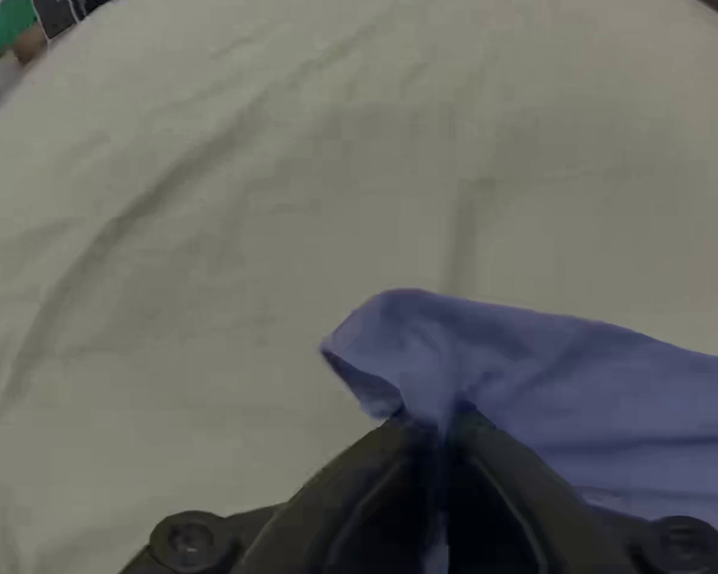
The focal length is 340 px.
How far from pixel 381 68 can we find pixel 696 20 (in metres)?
0.711

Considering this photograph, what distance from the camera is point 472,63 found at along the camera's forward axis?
20.9cm

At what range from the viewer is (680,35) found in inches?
9.49

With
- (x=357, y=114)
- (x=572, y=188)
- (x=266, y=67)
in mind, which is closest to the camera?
(x=572, y=188)

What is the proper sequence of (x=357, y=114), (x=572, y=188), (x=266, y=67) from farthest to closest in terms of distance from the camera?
1. (x=266, y=67)
2. (x=357, y=114)
3. (x=572, y=188)

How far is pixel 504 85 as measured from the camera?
7.61 inches

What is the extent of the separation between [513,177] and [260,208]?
0.132 meters

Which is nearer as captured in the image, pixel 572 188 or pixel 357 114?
pixel 572 188

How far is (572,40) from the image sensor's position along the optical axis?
0.732ft

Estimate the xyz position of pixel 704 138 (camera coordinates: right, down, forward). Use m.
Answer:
(0.266, -0.116, 0.155)

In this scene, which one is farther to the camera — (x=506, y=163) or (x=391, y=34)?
(x=391, y=34)

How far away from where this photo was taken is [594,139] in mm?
163

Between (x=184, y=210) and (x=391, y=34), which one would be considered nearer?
(x=184, y=210)

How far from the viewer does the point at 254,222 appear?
0.557 ft

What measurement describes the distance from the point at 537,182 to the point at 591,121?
80mm

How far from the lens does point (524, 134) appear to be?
17.0 centimetres

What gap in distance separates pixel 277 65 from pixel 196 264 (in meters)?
0.179

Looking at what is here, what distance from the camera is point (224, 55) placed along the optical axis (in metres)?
0.266

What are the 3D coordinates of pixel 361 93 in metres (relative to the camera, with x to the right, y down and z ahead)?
(-0.004, -0.125, 0.202)

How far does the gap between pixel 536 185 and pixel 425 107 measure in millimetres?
85

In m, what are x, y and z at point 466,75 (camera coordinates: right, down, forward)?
(0.069, -0.149, 0.201)

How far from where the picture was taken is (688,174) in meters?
0.145

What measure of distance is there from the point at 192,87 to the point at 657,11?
2.276 feet
